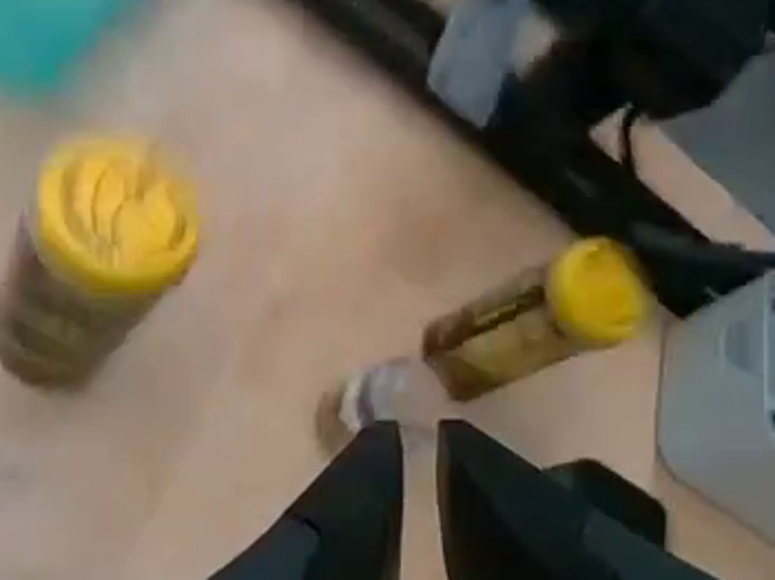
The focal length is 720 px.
[INFO] sideways and up-down fingertip shift to the yellow lid at pixel (114, 215): 7.8 centimetres left, then 1.7 centimetres up
[INFO] depth to the yellow lid at pixel (114, 215): 20.9 centimetres
